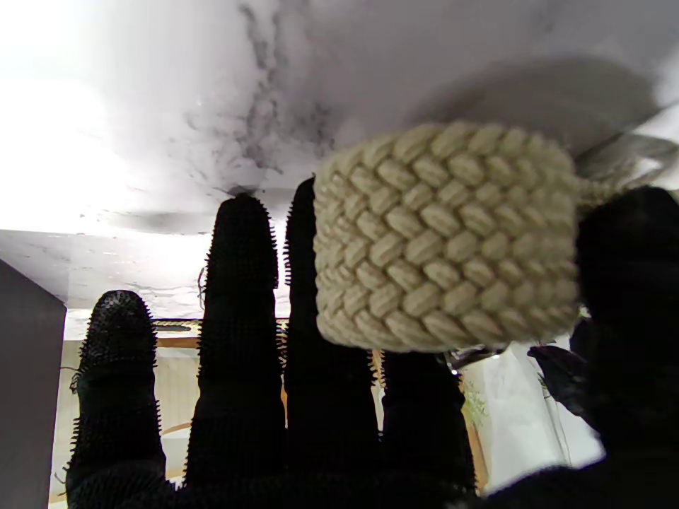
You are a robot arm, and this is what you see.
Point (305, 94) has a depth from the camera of 3.0 in.
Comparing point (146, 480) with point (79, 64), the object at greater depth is point (146, 480).
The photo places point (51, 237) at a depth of 5.2 in.
